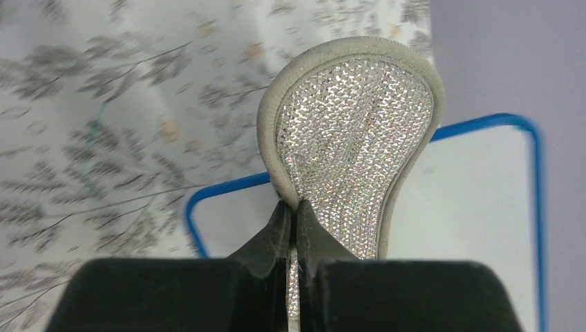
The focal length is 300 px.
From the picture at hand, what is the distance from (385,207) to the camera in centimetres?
15.5

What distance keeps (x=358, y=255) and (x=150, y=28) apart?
190mm

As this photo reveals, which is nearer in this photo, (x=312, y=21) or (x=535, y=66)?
(x=312, y=21)

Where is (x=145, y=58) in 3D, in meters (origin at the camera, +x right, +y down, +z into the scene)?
(-0.096, -0.071, 0.190)

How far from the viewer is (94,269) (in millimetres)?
34

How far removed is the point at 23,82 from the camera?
15.7 centimetres

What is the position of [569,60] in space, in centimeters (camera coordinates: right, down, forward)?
(31.0, -12.3, 33.5)

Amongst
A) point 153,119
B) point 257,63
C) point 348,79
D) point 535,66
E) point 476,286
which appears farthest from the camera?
point 535,66

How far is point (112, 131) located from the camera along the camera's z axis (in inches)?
7.21

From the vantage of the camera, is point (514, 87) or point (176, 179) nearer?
point (176, 179)

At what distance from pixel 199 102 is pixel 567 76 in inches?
16.05

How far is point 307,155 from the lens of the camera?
133 millimetres

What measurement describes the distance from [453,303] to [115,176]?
0.203m

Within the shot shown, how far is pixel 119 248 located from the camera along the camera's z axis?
0.191 m

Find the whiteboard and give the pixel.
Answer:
(477,208)

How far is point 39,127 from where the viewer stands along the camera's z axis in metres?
0.163

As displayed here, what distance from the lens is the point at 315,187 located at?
14.0 cm

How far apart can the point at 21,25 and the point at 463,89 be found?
473 mm
